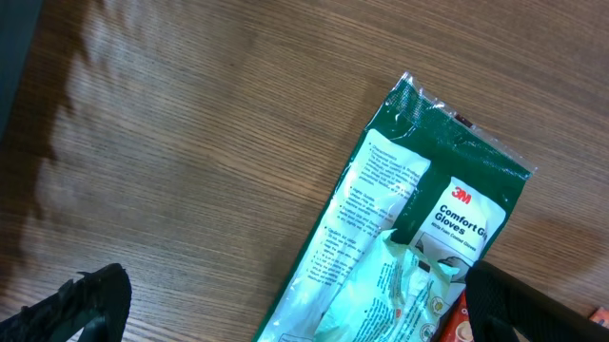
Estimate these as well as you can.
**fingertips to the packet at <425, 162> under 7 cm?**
no

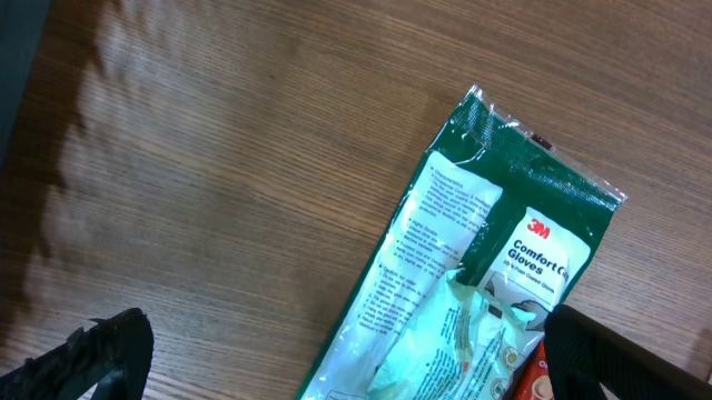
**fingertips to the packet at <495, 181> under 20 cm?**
yes

